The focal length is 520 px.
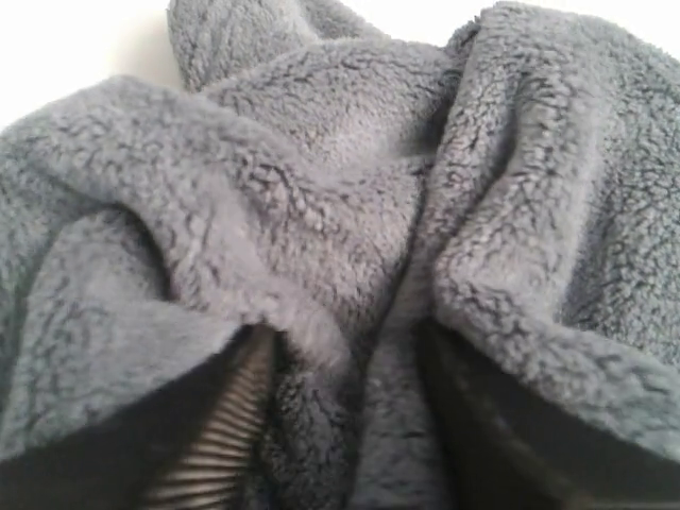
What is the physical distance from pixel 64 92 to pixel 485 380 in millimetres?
149

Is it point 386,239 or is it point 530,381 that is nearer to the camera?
point 530,381

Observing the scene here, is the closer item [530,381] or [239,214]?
[530,381]

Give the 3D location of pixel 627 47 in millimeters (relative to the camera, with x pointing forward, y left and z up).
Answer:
(123, -67, 43)

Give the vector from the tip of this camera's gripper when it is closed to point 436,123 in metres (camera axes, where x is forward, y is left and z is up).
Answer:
(0.006, -0.022, 0.060)

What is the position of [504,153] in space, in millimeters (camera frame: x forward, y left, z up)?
(113, -35, 17)

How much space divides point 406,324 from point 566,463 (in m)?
0.05

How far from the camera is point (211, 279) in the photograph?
9.5cm

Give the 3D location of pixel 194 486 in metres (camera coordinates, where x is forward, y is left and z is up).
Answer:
(0.069, 0.019, -0.033)

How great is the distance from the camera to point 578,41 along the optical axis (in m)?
0.12

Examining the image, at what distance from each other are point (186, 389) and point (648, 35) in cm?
21.2

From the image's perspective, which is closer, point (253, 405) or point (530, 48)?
point (253, 405)

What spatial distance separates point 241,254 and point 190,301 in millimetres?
13

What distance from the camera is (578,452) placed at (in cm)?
6.4

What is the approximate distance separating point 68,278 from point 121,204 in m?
0.02

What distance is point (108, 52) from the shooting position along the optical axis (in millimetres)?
168

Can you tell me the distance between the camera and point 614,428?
7.5 cm

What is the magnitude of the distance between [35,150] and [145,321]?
42 mm

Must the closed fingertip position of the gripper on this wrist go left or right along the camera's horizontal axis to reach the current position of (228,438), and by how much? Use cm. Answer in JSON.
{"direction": "left", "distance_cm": 2.0}

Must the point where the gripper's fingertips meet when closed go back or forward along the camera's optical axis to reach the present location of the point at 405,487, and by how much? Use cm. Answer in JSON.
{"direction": "back", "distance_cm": 2.8}

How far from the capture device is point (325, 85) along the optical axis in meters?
0.12

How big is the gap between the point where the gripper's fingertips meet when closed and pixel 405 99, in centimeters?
6.6

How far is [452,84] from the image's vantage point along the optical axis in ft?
0.41

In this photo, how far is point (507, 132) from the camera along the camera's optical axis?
11.4 centimetres

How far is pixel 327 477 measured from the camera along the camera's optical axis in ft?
0.34
